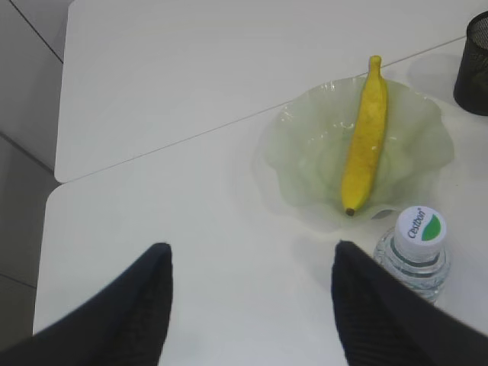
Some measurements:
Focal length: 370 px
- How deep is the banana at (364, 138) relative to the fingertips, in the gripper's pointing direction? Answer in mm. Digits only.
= 362
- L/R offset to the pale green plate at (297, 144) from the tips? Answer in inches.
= 2.7 to the right
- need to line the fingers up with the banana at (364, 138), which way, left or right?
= right
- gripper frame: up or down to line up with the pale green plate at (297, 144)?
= down
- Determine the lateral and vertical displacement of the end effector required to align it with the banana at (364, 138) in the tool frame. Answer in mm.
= 149 to the right / 61 down
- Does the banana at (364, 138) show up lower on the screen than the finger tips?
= no
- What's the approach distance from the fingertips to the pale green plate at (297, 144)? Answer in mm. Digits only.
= 396
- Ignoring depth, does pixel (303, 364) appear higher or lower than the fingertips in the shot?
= lower
